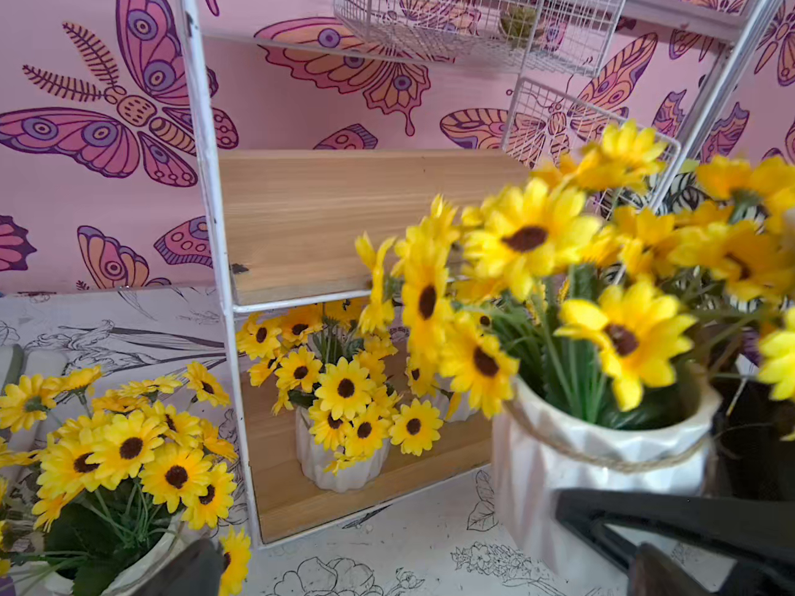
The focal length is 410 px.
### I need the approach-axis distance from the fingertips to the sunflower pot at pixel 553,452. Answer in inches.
About 2.3 in.

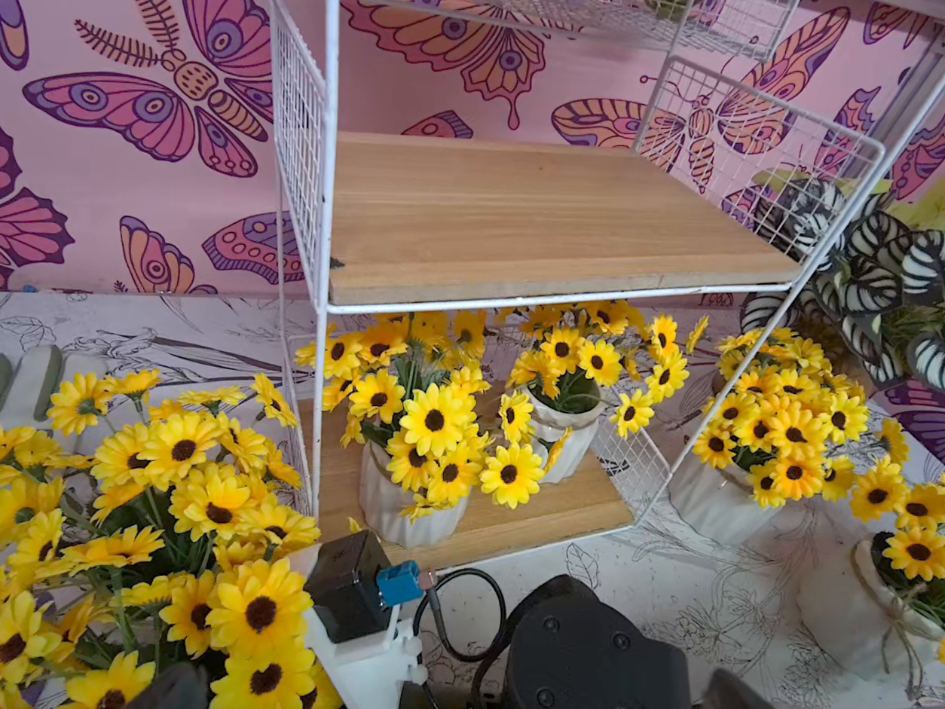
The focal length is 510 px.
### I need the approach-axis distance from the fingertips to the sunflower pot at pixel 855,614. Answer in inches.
About 8.8 in.

